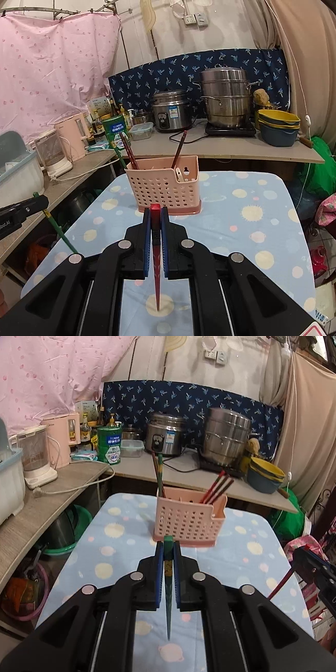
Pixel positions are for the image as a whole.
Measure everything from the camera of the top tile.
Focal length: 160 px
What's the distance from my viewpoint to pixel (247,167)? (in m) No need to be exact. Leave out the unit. 0.74
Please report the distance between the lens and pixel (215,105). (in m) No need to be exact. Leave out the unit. 0.76
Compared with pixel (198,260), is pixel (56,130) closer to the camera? No.
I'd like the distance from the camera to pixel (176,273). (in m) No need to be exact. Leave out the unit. 0.06
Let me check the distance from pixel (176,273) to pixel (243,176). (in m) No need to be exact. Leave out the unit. 0.55
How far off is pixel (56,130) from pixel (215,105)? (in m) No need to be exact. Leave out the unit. 0.84
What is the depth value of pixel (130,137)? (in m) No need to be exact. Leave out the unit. 1.03
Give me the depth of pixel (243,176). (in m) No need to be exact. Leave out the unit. 0.54
